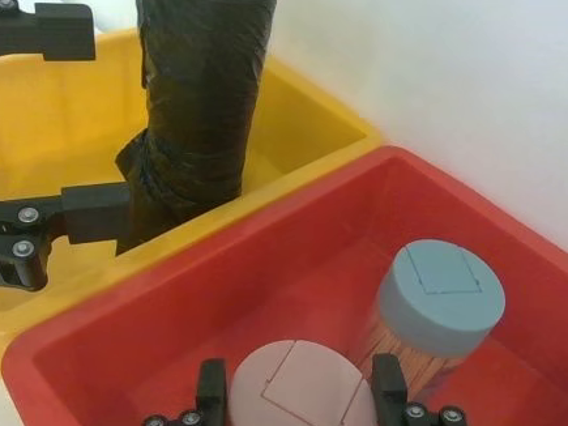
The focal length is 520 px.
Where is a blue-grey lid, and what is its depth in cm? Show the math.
Location: (441, 301)
Endpoints: (388, 273), (493, 326)
Size in the image = sqrt((493 - 388)**2 + (326 - 273)**2) = 118 px
Actual size ~ 4.5 cm
Distance = focal length * actual size / size in the image = 520 * 4.5 / 118 = 19.8 cm
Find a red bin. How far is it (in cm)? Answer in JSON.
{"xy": [186, 265], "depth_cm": 20.6}
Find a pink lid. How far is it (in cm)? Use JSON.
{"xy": [302, 405], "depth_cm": 15.5}
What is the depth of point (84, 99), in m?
0.32
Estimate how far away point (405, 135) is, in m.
0.31
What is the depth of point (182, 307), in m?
0.22
